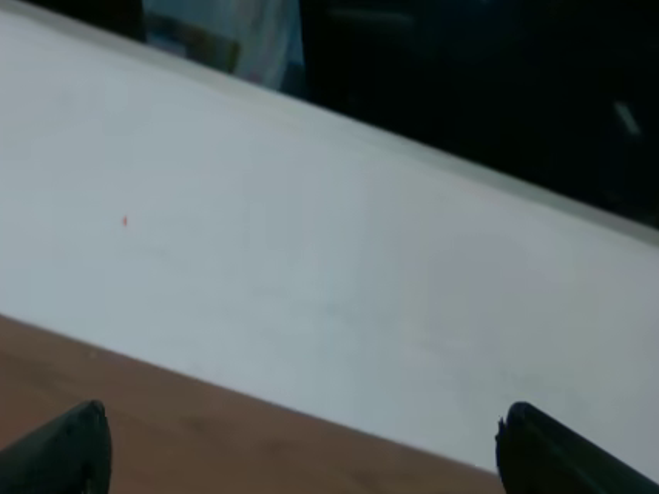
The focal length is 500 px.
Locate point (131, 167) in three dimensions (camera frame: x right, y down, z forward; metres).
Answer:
(-0.235, -0.094, 0.585)

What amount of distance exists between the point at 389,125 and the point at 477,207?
0.162 m

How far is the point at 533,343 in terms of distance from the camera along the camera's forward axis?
65.8 centimetres

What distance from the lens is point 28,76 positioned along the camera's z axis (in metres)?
0.559

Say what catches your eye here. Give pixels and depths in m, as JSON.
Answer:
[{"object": "white wall", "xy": [270, 281], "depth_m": 0.620}]

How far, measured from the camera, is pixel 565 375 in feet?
2.198

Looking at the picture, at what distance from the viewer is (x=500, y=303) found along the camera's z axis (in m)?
0.645

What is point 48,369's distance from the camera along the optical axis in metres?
0.547

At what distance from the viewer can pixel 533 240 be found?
0.632 meters

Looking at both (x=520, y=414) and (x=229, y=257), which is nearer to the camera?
(x=520, y=414)

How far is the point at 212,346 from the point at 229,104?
299mm

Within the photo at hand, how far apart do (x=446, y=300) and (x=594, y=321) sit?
19.8cm

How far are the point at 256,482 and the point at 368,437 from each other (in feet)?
0.678

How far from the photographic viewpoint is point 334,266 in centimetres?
62.2

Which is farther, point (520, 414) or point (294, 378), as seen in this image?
point (294, 378)

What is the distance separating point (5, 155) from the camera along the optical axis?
0.574m

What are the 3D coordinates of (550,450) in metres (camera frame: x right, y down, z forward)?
(0.034, 0.031, 0.078)
